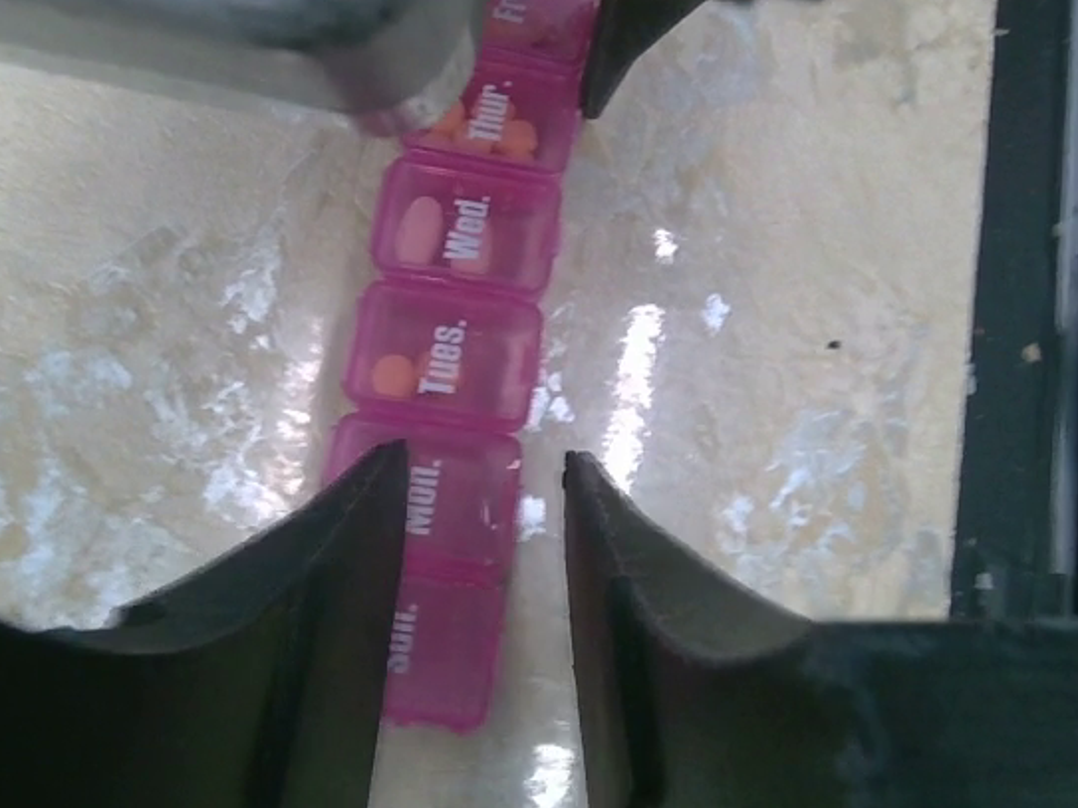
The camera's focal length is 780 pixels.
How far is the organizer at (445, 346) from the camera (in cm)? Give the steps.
Real size ≈ 3.9 cm
Edge pixels: (355, 322), (538, 350)
Apparent size = √((538 − 355)² + (350 − 322)²) = 185 px
Distance from the camera = focal length × real size ÷ apparent size = 780 × 3.9 ÷ 185 = 16.4 cm
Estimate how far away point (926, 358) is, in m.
0.203
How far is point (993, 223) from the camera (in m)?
0.216
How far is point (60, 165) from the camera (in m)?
0.179
